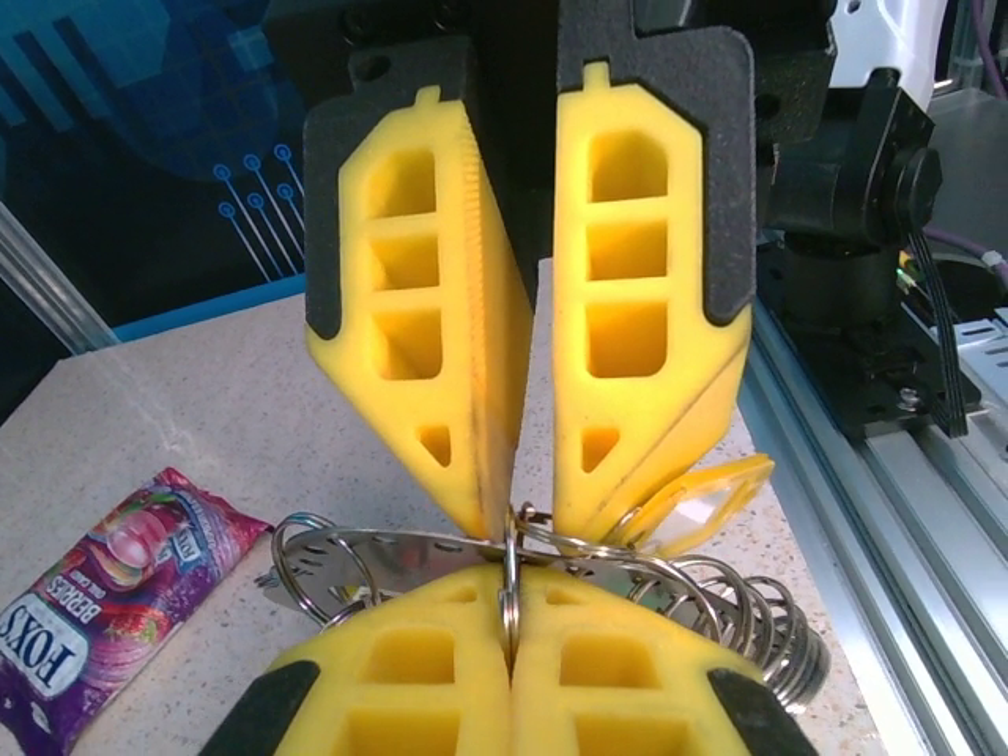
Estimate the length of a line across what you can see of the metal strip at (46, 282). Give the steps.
Physical span ~ 5.0 cm
Edge pixels: (26, 301), (60, 271)
Apparent span = sqrt((60 - 26)**2 + (301 - 271)**2) = 45 px
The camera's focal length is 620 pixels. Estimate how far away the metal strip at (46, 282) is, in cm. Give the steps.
Distance = focal length * physical span / apparent span = 620 * 5.0 / 45 = 68.9 cm
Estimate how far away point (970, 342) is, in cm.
35.3
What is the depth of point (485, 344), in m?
0.087
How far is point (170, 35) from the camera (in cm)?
57.3
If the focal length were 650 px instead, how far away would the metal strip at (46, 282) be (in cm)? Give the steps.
Distance = focal length * physical span / apparent span = 650 * 5.0 / 45 = 72.2 cm
